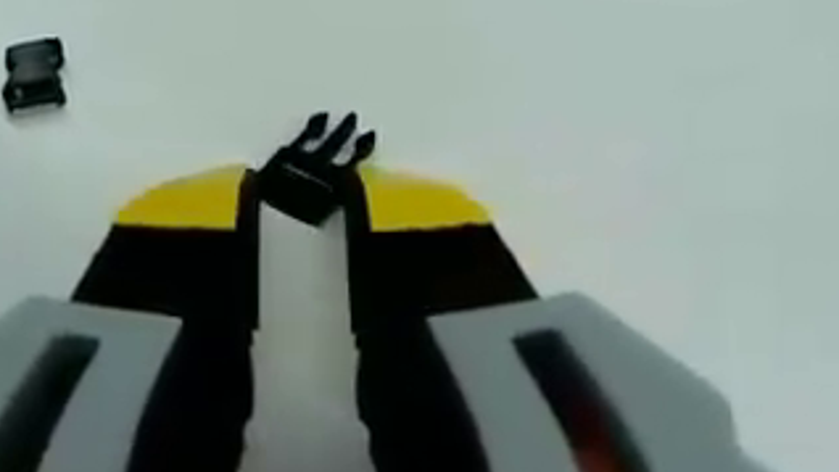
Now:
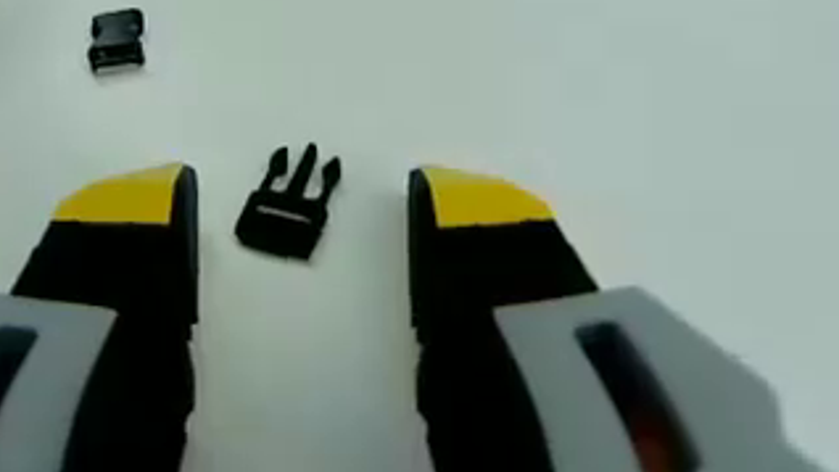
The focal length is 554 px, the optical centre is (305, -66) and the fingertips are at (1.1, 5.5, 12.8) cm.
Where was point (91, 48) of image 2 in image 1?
[5, 86]
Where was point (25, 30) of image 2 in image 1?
out of view
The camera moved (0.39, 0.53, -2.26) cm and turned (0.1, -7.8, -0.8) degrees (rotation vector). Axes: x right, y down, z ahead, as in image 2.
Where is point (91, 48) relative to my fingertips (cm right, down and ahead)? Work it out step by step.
In image 1: (5, 86)
Lens distortion: too large to triangulate
Depth by eye ≈ 18.0 cm
Right of the camera ≈ -7.5 cm
Down from the camera ≈ 4.0 cm
From the fingertips = (right, down, depth) - fingertips = (-7.5, 4.0, 18.0) - (1.1, 5.5, 12.8) = (-8.6, -1.5, 5.2) cm
Would closing now pinch that exact spot? no
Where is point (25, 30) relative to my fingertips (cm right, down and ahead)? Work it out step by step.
In image 1: out of view, so can't triangulate
Depth by eye ≈ 20.4 cm
Right of the camera ≈ -11.5 cm
Down from the camera ≈ 3.9 cm
From the fingertips = (right, down, depth) - fingertips = (-11.5, 3.9, 20.4) - (1.1, 5.5, 12.8) = (-12.6, -1.6, 7.6) cm
Would closing now pinch that exact spot? no
